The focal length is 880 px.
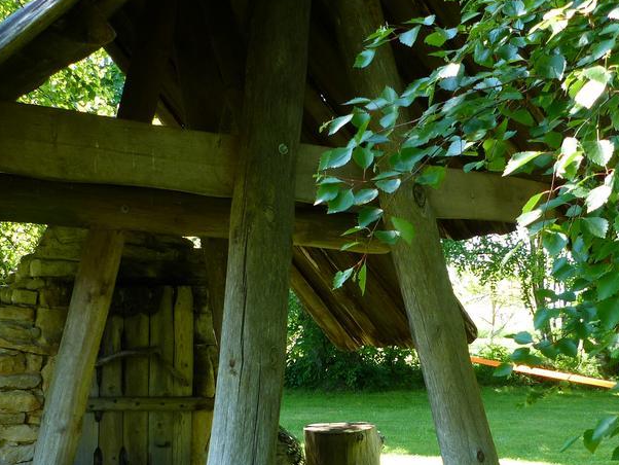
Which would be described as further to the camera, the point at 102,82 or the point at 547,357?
the point at 102,82

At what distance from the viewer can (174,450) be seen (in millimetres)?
5531

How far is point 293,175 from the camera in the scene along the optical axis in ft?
11.1

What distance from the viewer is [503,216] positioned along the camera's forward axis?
4.17 m

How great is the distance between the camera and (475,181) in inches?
158

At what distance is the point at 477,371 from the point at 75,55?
14679 millimetres

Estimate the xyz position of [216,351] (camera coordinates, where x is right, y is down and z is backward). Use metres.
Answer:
(-0.61, 0.78, -5.77)

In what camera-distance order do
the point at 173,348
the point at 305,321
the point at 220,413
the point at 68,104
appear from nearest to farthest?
the point at 220,413, the point at 173,348, the point at 68,104, the point at 305,321

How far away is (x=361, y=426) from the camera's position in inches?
242

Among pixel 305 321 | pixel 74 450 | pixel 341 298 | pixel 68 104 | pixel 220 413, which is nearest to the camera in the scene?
pixel 220 413

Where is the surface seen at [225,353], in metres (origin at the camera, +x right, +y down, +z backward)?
(-0.30, 0.43, -3.13)

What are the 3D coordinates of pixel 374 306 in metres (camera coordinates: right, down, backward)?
(0.50, 0.57, -6.70)

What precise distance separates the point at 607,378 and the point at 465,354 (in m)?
12.2

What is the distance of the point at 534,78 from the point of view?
192 cm

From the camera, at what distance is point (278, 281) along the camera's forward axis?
3226mm

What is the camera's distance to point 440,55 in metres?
1.97

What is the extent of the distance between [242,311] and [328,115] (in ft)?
7.19

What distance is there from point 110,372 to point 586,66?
4.14m

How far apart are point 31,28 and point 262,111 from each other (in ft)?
3.04

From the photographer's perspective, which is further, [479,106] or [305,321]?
[305,321]

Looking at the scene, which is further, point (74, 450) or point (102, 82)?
point (102, 82)

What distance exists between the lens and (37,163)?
10.6 feet

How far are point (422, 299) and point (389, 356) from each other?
14.0m
